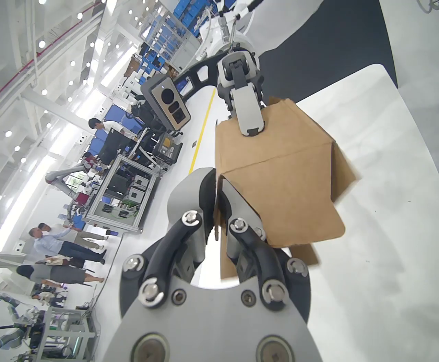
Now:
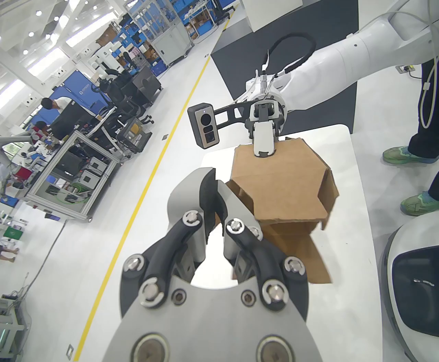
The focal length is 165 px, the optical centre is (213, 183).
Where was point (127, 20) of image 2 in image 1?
[145, 49]
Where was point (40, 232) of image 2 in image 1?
[103, 247]
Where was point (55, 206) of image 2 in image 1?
[111, 222]
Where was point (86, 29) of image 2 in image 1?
[115, 67]
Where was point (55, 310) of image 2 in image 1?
[119, 316]
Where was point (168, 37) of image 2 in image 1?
[183, 52]
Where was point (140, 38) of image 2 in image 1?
[159, 62]
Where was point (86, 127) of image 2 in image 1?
[127, 150]
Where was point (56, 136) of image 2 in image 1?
[104, 163]
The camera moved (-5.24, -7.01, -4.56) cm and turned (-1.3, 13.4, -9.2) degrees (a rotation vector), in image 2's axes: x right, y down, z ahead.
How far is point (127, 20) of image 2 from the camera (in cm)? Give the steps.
Match in image 1: (145, 49)
Lens distortion: too large to triangulate
Depth by eye ~ 560.9 cm
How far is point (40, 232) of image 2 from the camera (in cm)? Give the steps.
Match in image 1: (103, 247)
Lens distortion: too large to triangulate
Depth by eye ~ 365.4 cm
